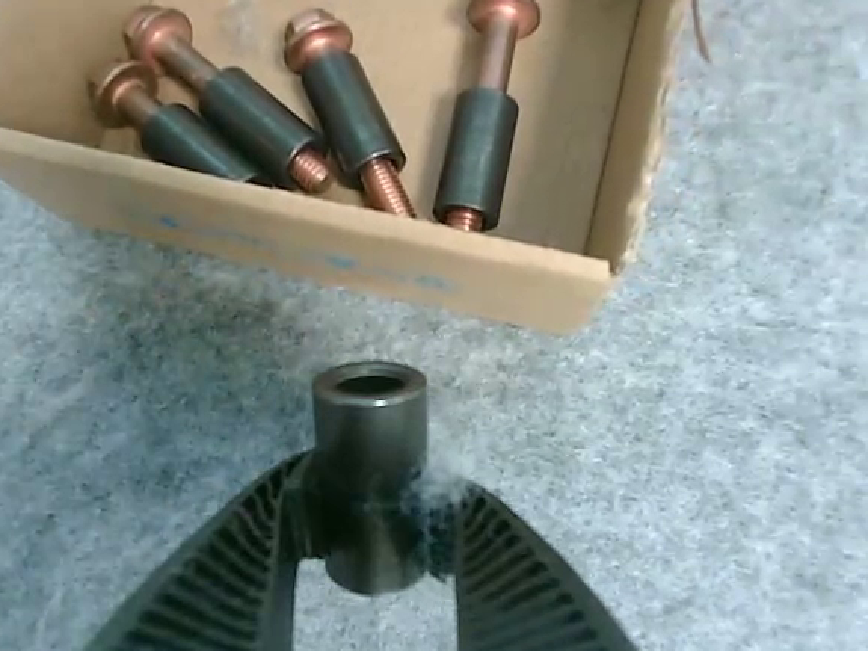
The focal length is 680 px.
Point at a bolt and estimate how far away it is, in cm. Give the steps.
Pixel: (347, 109)
Endpoints: (325, 130), (377, 104)
Apparent span = sqrt((377 - 325)^2 + (130 - 104)^2) = 58 px
True span ≈ 1.6 cm
Distance = focal length * true span / apparent span = 680 * 1.6 / 58 = 18.8 cm
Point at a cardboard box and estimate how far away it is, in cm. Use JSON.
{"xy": [589, 83], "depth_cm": 19.2}
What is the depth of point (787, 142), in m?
0.19
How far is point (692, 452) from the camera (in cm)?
17.4
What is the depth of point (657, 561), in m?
0.17
